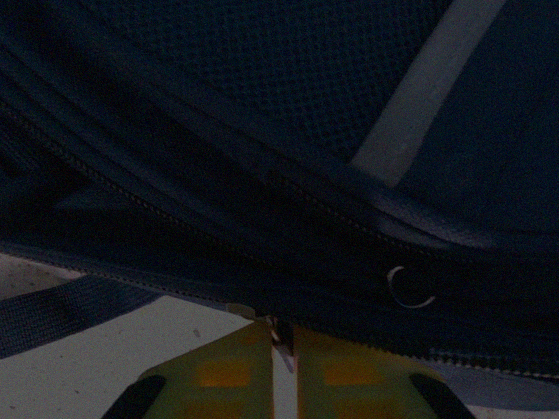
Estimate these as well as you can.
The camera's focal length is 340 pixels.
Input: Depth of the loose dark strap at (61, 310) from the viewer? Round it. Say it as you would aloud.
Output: sixteen centimetres
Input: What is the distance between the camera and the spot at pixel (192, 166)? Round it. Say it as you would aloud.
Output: nine centimetres
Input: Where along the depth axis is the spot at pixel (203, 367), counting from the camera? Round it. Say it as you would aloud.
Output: seven centimetres
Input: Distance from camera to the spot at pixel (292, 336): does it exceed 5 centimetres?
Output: yes
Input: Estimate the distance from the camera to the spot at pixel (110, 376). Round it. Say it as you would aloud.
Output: sixteen centimetres
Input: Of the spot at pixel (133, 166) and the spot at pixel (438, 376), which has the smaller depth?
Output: the spot at pixel (438, 376)
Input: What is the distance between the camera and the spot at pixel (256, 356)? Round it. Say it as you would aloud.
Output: seven centimetres
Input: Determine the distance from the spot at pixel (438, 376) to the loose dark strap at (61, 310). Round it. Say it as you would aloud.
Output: seventeen centimetres
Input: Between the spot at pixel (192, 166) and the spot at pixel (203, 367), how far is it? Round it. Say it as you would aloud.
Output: five centimetres
